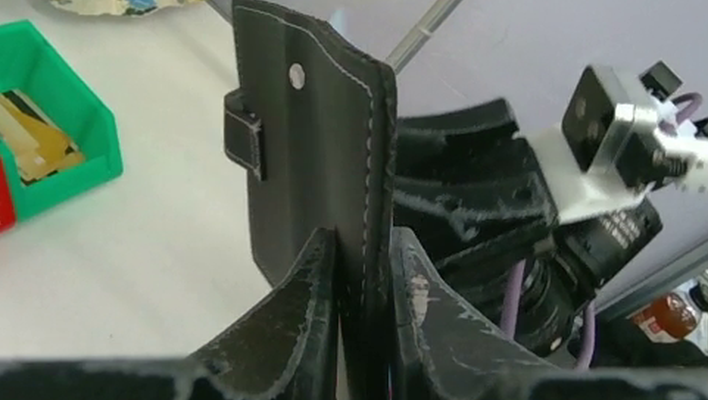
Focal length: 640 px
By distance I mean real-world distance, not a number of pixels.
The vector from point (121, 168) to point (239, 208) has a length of 14.8 cm.
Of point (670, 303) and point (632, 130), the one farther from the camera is point (670, 303).
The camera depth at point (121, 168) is 66.5 cm.
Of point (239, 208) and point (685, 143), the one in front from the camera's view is point (685, 143).
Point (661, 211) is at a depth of 87.1 cm.
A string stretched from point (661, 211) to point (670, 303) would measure 15.4 cm.
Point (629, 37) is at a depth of 78.1 cm.
